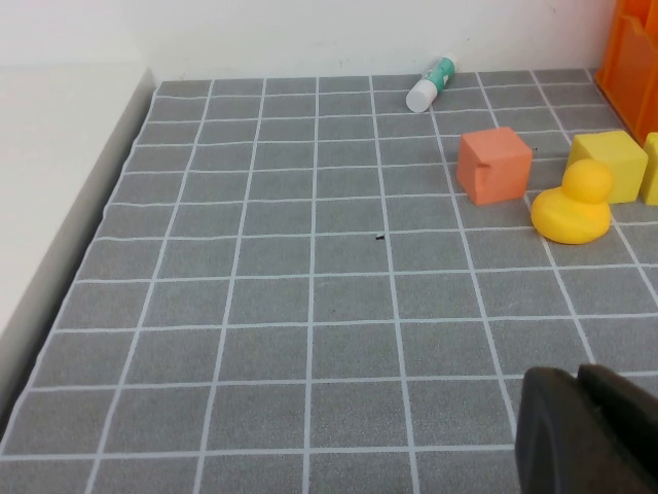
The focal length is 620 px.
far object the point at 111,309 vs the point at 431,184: the point at 431,184
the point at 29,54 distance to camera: 63.6 cm
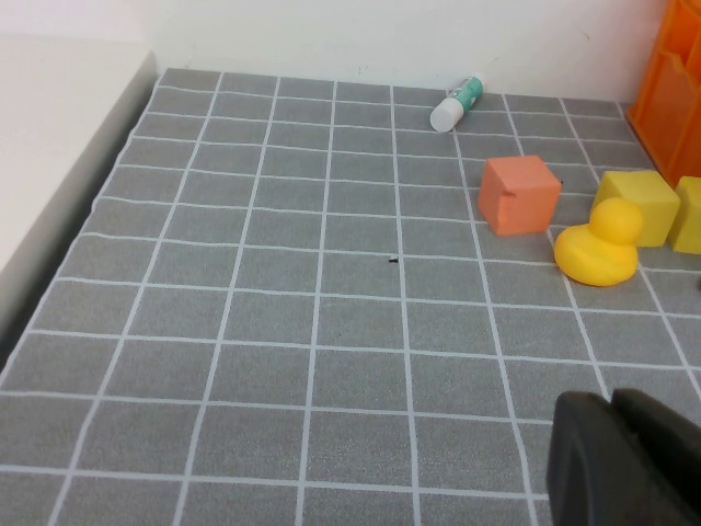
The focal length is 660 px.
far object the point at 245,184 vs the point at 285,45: the point at 285,45
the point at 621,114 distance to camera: 62.2 cm
